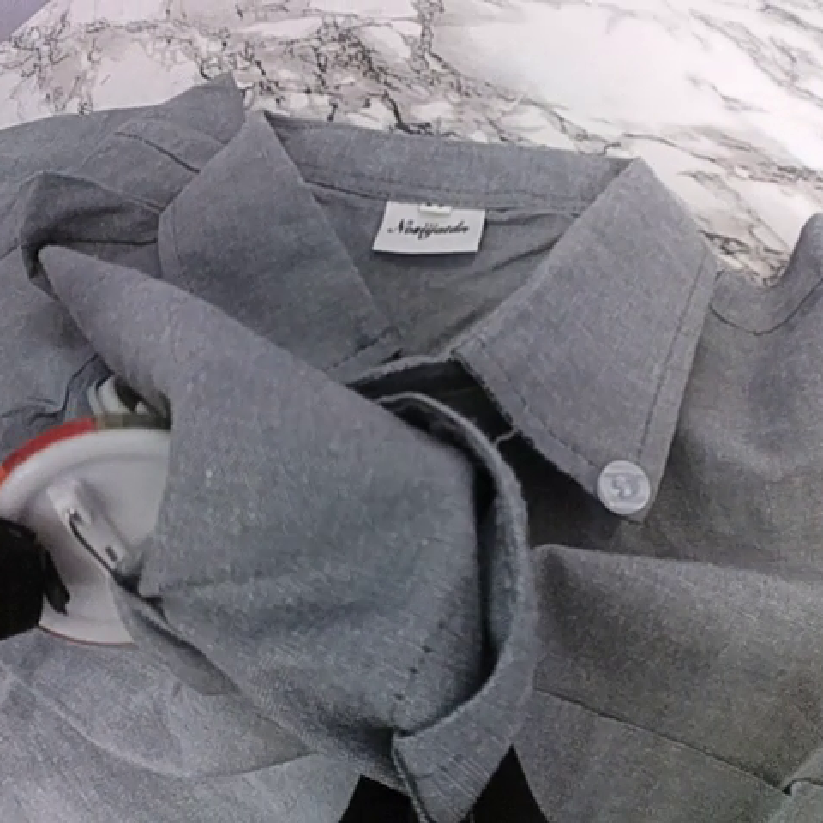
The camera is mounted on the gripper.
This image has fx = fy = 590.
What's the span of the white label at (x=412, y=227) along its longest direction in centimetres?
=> 3.1
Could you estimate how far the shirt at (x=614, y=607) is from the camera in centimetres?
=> 10.3
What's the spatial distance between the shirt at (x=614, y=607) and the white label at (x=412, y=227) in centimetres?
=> 12.5
